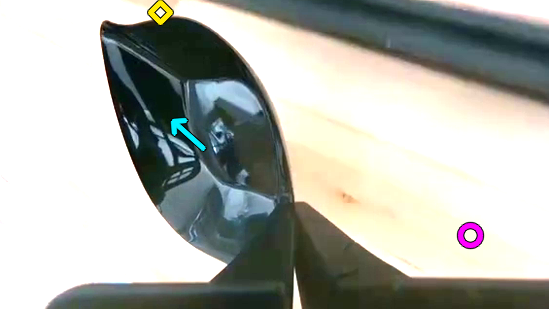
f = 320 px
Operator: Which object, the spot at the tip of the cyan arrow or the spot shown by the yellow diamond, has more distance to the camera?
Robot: spot shown by the yellow diamond
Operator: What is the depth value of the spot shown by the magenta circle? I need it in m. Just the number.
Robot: 0.123
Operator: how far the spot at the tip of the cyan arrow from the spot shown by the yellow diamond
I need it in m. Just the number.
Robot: 0.106
